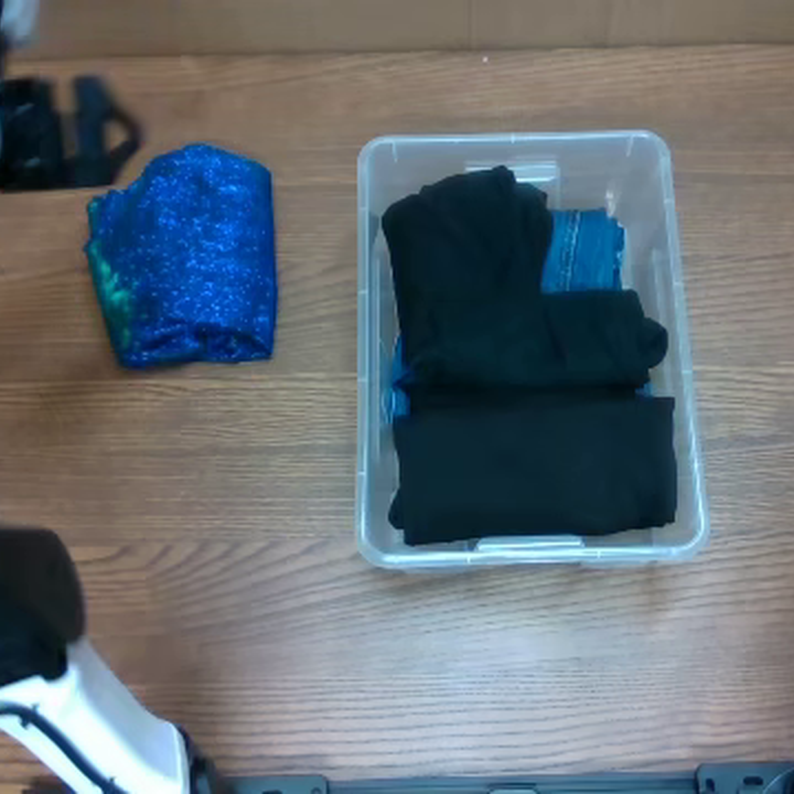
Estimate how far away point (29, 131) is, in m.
0.61
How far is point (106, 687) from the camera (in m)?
0.60
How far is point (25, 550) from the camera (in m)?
0.47
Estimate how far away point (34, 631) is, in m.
0.47
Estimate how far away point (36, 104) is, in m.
0.61
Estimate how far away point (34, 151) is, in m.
0.62
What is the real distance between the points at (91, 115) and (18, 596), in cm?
31.8
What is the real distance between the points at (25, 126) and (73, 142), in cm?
2.9
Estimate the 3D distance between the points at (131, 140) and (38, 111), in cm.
8.3
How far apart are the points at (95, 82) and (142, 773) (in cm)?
42.9
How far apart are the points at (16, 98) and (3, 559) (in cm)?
31.3
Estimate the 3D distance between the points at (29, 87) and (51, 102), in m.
0.01
